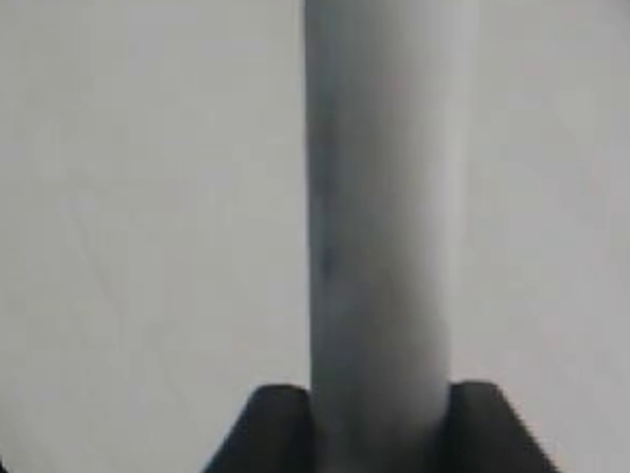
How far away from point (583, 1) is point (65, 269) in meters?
0.173

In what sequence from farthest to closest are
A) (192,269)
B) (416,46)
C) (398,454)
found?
(192,269) > (398,454) > (416,46)

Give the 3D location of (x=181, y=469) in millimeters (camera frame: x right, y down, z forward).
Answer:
(-41, 71, 333)

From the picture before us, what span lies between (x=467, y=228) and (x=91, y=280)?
0.115 metres

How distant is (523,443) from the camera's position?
0.332 ft

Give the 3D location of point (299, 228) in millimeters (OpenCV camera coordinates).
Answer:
(-4, -2, 316)

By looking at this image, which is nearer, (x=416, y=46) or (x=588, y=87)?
(x=416, y=46)

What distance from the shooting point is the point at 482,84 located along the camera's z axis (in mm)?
302

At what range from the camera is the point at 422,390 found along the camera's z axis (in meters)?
0.102

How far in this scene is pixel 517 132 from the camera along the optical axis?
0.303m

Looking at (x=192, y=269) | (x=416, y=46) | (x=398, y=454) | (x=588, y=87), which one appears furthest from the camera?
(x=192, y=269)

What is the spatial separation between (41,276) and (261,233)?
0.069 metres

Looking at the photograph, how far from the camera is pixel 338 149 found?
88 mm

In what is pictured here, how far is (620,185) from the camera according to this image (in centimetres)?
30.1

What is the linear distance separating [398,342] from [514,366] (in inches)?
8.81

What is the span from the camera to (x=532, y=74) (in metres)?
0.300

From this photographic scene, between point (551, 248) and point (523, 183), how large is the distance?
21mm

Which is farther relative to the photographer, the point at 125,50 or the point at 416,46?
the point at 125,50

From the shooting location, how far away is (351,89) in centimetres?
8.5

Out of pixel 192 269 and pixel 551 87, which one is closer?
pixel 551 87

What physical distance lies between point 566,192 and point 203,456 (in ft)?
0.447

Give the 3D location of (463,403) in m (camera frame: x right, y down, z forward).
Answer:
(0.015, 0.017, 0.110)

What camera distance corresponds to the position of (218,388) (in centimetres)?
32.7
